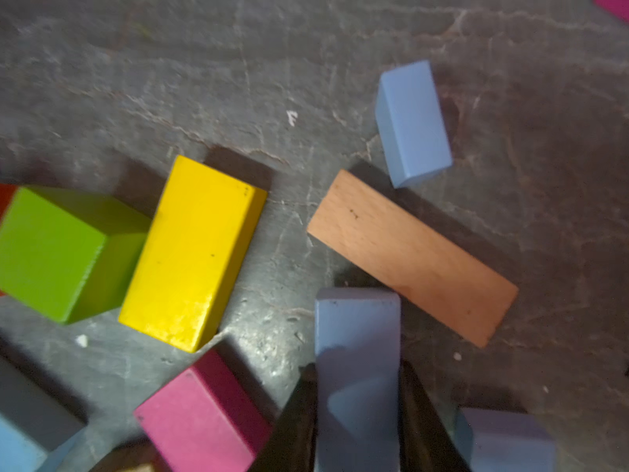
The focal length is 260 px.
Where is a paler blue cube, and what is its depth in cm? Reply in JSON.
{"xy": [408, 110], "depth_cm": 7.9}
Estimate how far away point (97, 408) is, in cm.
11.0
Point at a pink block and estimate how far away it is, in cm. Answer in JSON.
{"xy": [206, 428], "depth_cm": 9.5}
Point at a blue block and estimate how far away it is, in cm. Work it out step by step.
Pixel: (355, 313)
Endpoints: (317, 379), (398, 379)
Size in the image = 398 - 317 = 81 px
Actual size: about 2.6 cm
Depth = focal length * actual size / size in the image = 260 * 2.6 / 81 = 8.3 cm
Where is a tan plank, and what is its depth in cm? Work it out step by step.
Pixel: (358, 222)
Endpoints: (323, 199), (501, 319)
Size in the image = sqrt((501 - 323)^2 + (319 - 199)^2) = 215 px
Actual size: about 7.4 cm
Depth = focal length * actual size / size in the image = 260 * 7.4 / 215 = 8.9 cm
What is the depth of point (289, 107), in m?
0.107
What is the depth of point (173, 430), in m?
0.095
